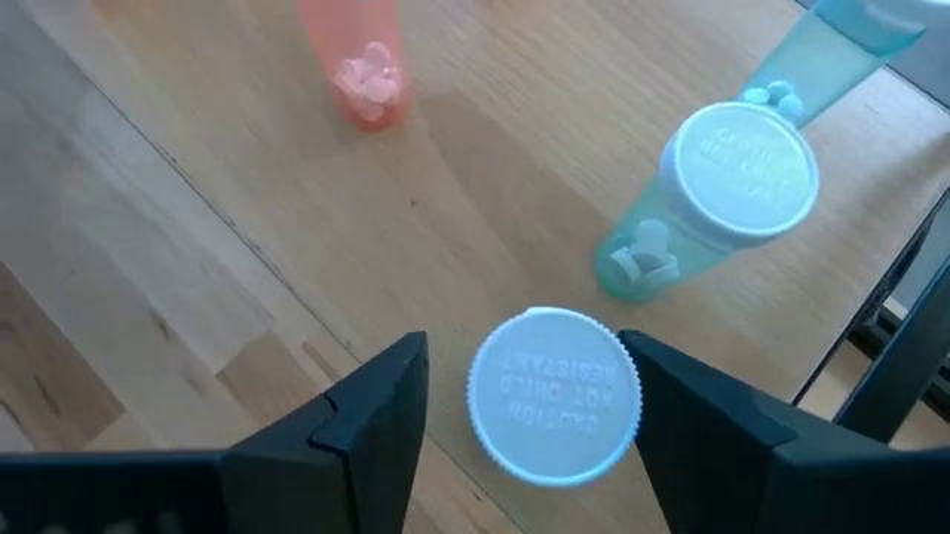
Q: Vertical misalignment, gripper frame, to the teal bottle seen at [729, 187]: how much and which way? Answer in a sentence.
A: Offset is 4.0 centimeters up.
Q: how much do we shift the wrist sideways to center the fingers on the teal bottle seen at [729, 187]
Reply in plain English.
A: 3.2 centimeters right to line up with the teal bottle seen at [729, 187].
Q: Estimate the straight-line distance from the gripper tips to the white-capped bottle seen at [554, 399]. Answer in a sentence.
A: I estimate 3.7 centimeters.
